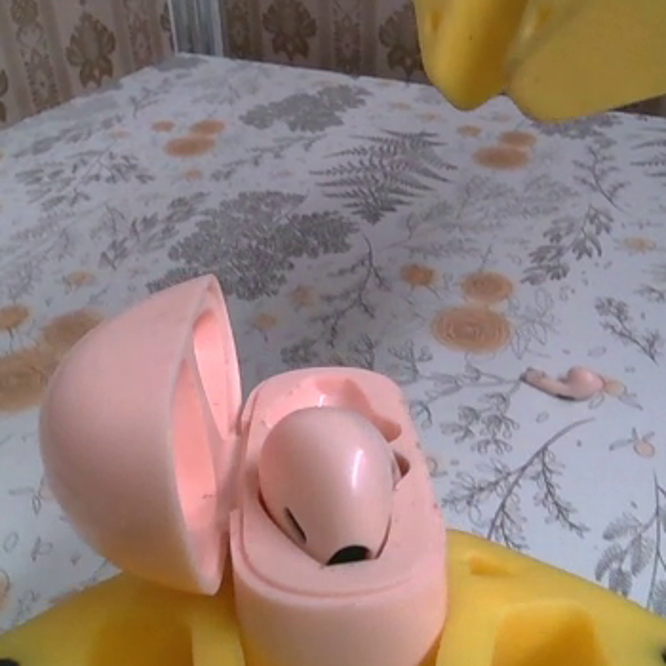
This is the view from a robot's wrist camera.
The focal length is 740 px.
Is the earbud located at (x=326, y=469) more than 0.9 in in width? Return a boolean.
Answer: False
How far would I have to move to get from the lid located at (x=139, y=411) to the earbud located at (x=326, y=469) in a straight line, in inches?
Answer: They're about 0.7 in apart.
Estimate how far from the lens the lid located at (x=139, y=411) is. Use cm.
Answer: The lid located at (x=139, y=411) sits about 6.1 cm away.
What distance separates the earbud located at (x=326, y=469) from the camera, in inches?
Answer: It's about 2.6 in away.
